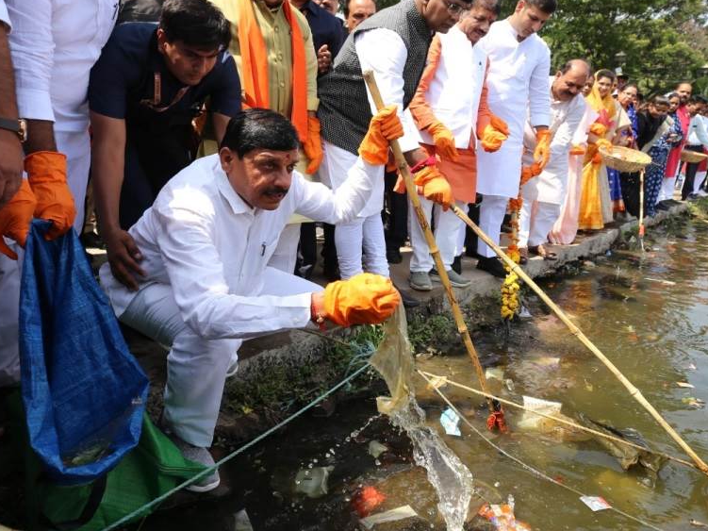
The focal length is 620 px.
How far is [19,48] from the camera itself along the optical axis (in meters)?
2.06

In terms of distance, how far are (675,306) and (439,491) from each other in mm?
4082

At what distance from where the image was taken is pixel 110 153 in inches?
99.1

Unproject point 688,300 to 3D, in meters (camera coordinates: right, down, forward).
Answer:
(3.14, 0.33, 5.87)

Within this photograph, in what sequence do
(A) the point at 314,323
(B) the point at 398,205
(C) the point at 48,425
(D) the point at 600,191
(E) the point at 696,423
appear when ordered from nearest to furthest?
(C) the point at 48,425 → (A) the point at 314,323 → (E) the point at 696,423 → (B) the point at 398,205 → (D) the point at 600,191

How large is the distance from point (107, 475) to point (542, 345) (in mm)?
3258

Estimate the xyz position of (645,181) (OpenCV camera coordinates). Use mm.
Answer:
(4412, -1273, 9448)

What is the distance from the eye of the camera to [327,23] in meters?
4.16

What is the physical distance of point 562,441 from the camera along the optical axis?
10.2ft

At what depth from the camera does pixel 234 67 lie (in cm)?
288

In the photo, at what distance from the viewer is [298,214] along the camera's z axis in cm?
324

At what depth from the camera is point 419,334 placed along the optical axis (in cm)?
405

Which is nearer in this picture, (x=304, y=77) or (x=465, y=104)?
(x=304, y=77)

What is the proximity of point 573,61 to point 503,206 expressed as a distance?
180 centimetres

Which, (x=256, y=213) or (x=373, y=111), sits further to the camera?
(x=373, y=111)

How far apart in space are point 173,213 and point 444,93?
8.48 ft

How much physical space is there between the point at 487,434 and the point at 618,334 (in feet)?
7.15

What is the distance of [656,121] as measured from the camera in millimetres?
9099

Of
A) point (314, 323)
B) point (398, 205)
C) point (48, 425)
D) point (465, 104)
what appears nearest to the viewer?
point (48, 425)

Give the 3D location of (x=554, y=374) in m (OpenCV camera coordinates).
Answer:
(1.27, 0.69, 3.94)

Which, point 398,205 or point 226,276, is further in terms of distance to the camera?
point 398,205

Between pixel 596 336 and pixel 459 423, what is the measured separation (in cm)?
201

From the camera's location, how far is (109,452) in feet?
6.28
